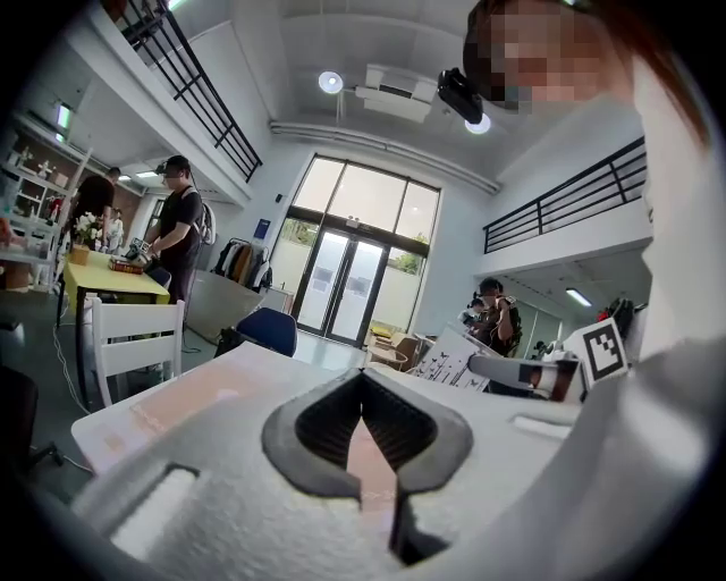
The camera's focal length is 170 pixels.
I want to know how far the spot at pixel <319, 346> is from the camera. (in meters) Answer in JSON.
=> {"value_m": 3.205}
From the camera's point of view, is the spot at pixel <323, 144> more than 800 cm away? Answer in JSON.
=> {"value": false}
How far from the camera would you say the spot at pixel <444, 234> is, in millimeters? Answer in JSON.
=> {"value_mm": 3758}
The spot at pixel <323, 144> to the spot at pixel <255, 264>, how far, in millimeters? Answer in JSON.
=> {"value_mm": 3613}
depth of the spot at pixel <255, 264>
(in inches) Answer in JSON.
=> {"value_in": 122.1}
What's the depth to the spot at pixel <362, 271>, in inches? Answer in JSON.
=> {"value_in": 153.9}
